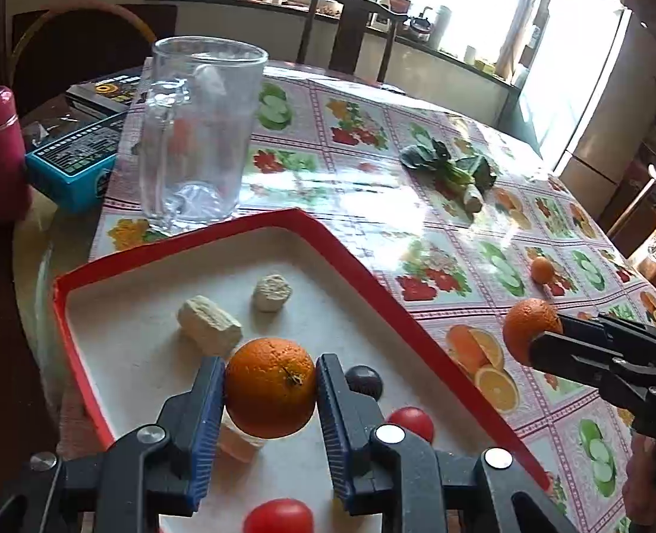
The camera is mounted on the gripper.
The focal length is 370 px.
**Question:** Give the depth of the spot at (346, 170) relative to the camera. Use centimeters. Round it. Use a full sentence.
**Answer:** Measured from the camera, the spot at (346, 170) is 44cm away.

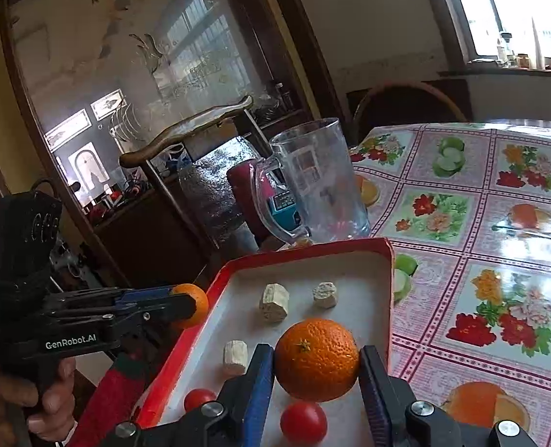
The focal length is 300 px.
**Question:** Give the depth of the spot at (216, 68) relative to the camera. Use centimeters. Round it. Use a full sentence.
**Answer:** Measured from the camera, the spot at (216, 68) is 141cm away.

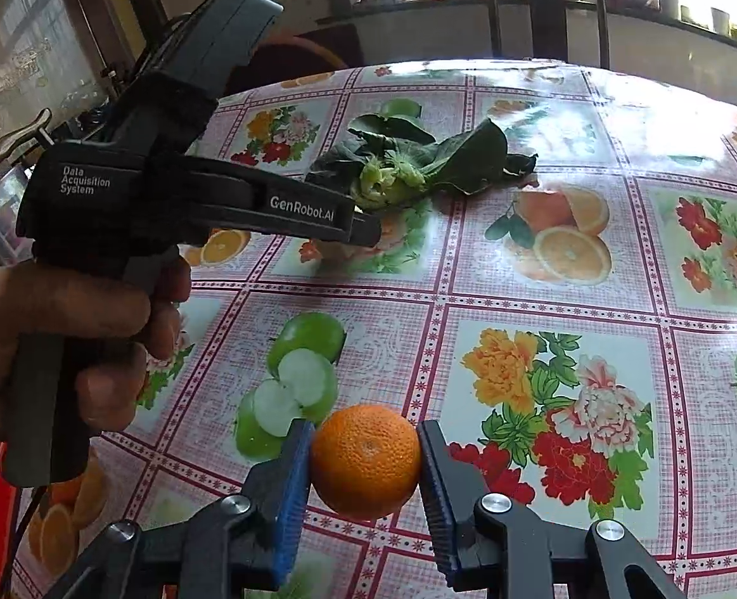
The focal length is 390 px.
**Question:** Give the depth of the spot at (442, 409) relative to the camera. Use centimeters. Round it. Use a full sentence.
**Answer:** Measured from the camera, the spot at (442, 409) is 16cm away.

